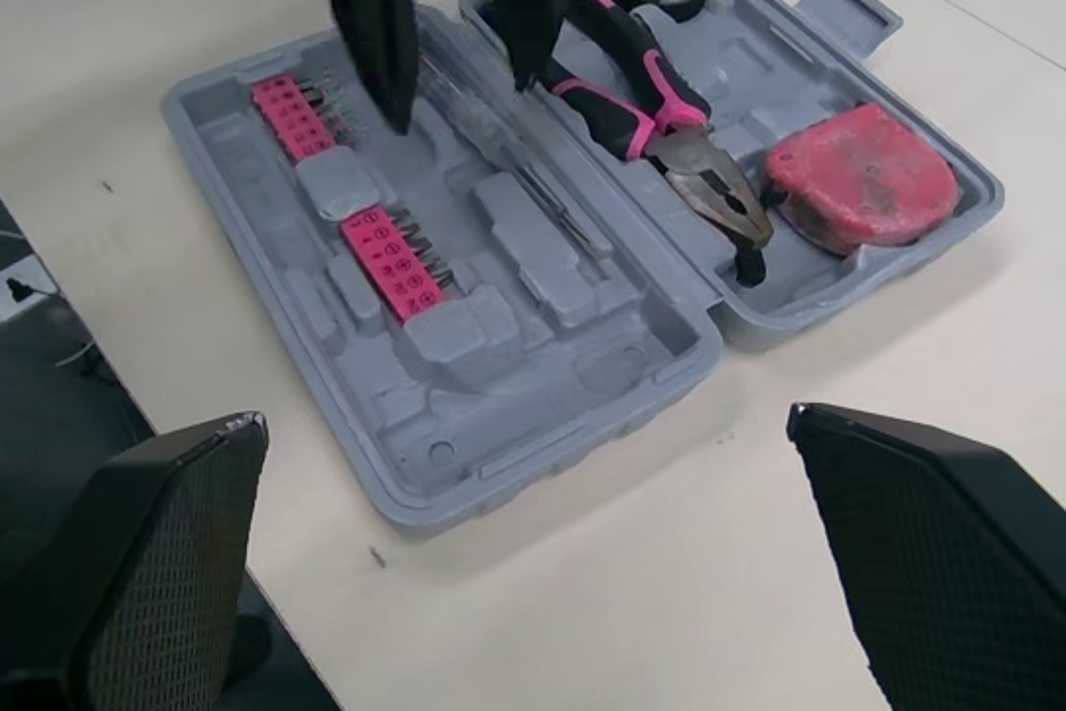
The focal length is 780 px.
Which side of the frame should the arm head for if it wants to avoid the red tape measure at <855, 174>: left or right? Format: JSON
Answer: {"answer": "left"}
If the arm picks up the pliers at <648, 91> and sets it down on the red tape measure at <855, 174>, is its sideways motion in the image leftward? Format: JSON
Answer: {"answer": "no"}
